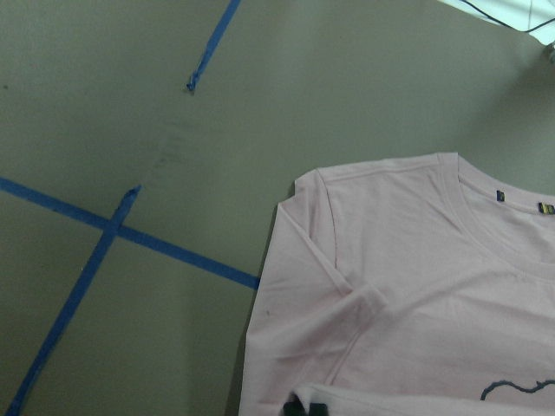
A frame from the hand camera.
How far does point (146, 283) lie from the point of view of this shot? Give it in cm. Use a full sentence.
Point (146, 283) is at a depth of 30.6 cm.
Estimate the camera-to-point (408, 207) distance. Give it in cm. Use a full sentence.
Measured from the camera, point (408, 207) is 36.8 cm away.
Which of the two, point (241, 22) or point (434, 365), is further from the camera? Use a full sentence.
Between point (434, 365) and point (241, 22), the one that lies farther from the camera is point (241, 22).
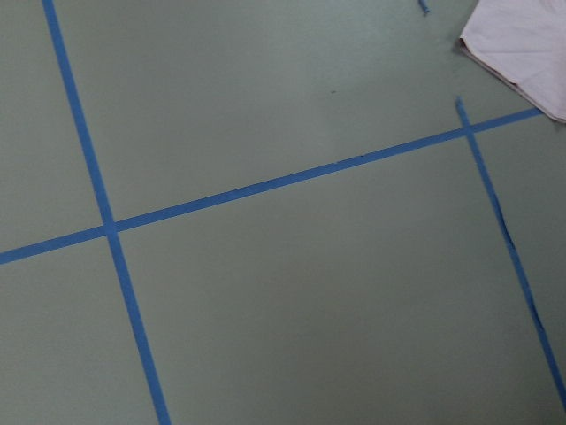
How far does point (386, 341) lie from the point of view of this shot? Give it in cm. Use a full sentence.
Point (386, 341) is at a depth of 38.9 cm.
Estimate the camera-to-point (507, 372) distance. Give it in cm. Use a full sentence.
Measured from the camera, point (507, 372) is 41.1 cm away.
